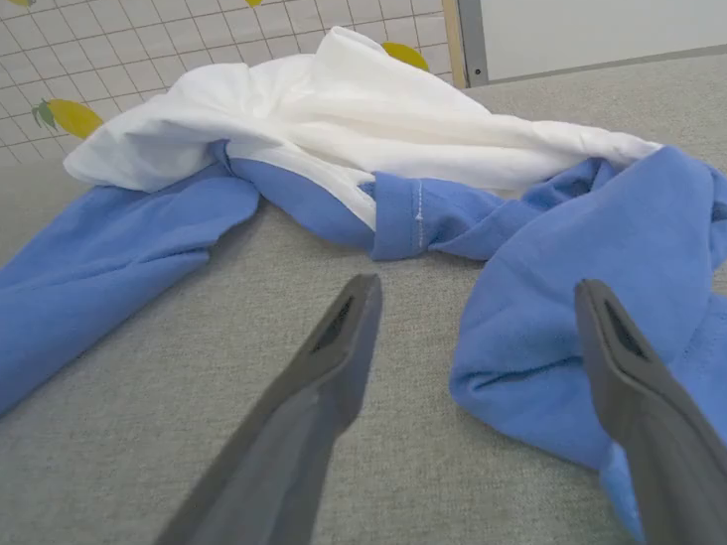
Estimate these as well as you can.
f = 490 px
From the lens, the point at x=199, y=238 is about 23 centimetres away.
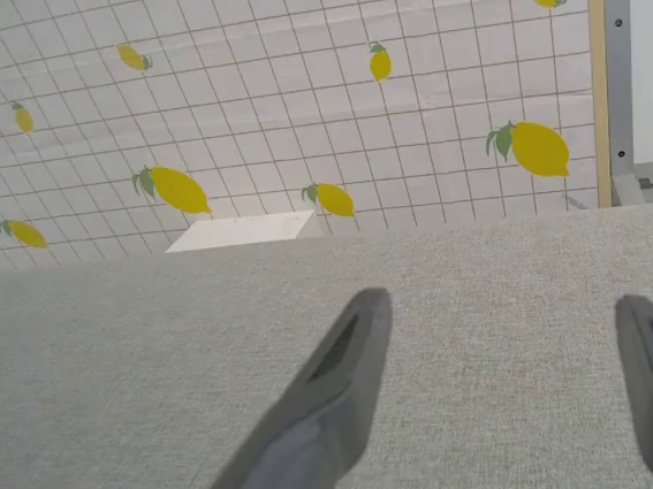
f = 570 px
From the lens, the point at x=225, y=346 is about 28 centimetres away.
